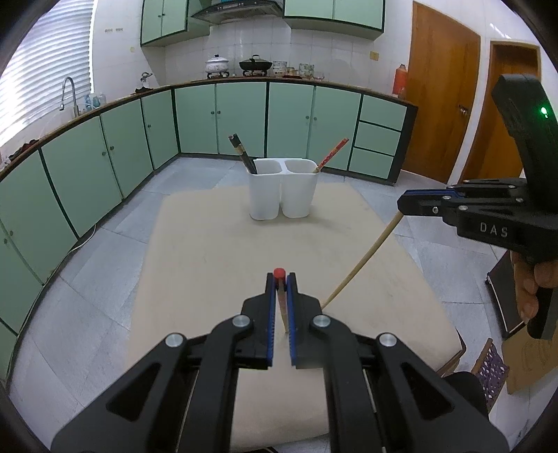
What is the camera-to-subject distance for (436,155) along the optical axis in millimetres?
1887

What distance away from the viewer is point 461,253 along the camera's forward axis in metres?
1.157

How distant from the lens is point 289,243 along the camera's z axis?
0.444 meters

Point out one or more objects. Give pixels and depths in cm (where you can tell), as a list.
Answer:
- red-ended chopstick (281, 303)
- cardboard box (523, 355)
- white two-cup holder (283, 192): 46.6 cm
- beige table (216, 251): 41.5 cm

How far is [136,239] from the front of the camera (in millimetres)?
1099

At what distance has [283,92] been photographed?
4.747 feet

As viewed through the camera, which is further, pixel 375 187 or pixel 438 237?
pixel 375 187

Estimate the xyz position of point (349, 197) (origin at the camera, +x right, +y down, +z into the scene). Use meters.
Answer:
(0.200, -0.090, 0.597)

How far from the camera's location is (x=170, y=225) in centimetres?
46.4

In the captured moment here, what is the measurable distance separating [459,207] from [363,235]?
0.383 meters

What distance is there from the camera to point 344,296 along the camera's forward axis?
35.1cm

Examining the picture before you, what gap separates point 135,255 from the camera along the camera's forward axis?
100.4 cm

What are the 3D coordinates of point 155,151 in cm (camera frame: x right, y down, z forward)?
(-112.8, -69.3, 159.8)

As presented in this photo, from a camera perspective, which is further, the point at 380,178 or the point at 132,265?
the point at 380,178

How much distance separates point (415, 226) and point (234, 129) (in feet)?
5.521

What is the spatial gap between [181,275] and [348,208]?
434 mm

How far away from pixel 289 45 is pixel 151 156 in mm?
1697

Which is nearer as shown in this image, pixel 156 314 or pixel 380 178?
pixel 156 314
